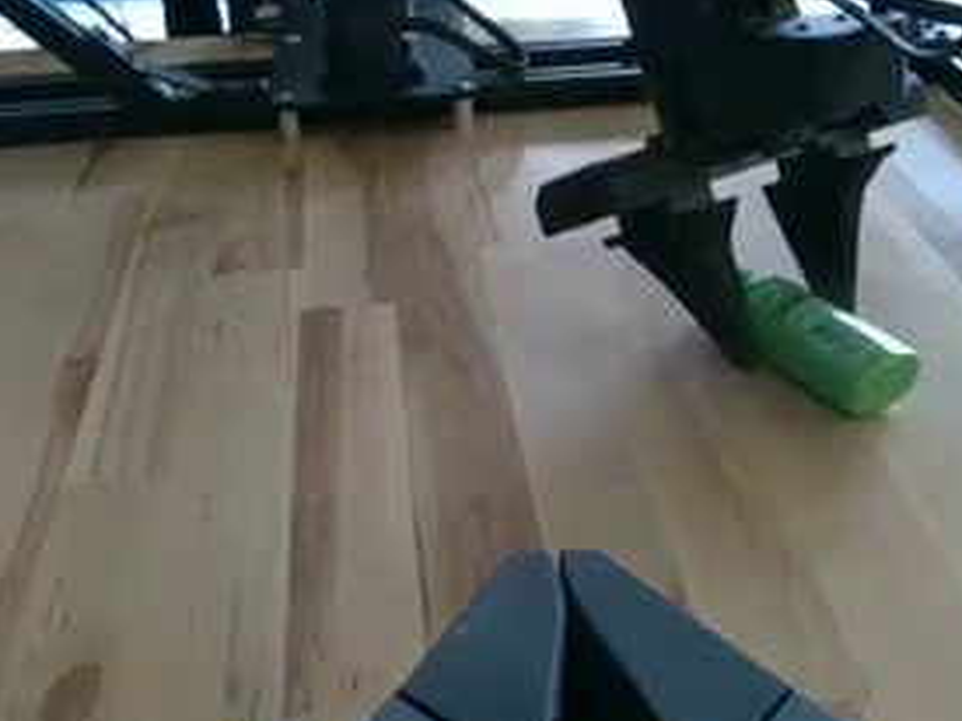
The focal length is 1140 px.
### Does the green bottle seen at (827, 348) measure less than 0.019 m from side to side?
No

